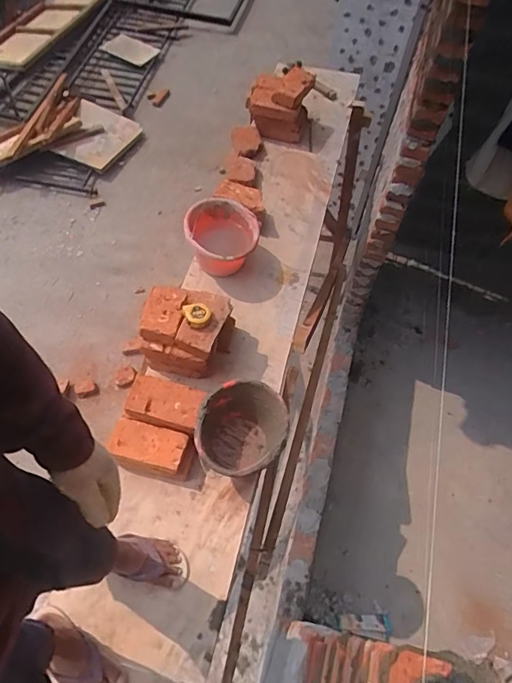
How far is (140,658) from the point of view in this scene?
1063mm

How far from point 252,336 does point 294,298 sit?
0.208m

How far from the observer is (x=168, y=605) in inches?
44.29

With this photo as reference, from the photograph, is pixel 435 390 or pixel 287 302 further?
pixel 435 390

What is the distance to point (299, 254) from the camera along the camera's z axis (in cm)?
173.4

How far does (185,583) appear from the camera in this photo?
3.711 feet

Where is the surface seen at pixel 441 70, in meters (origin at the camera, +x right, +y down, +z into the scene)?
(0.553, -0.806, 1.409)

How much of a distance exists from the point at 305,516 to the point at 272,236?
1257 mm

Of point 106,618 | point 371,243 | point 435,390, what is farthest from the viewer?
point 435,390

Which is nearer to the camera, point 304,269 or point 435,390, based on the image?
point 304,269

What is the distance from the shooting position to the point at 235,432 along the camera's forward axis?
52.54 inches

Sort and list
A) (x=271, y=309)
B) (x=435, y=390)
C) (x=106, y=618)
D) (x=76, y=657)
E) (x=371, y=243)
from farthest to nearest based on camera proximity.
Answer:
(x=435, y=390) → (x=371, y=243) → (x=271, y=309) → (x=106, y=618) → (x=76, y=657)

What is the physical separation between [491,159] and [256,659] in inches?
93.75

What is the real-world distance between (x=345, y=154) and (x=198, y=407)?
1.945 meters

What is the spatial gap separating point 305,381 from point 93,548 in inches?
83.93

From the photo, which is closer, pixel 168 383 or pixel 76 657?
pixel 76 657

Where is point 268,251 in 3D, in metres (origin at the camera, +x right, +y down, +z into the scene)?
(0.045, -0.323, 1.702)

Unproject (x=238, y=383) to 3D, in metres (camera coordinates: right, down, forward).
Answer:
(-0.047, 0.114, 1.273)

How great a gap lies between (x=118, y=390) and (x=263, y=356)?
1.513 metres

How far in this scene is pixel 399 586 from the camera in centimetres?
223.0

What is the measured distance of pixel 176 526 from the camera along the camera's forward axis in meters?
1.210

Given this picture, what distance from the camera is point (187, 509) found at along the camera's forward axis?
1.234 meters

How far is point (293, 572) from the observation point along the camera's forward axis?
2001mm
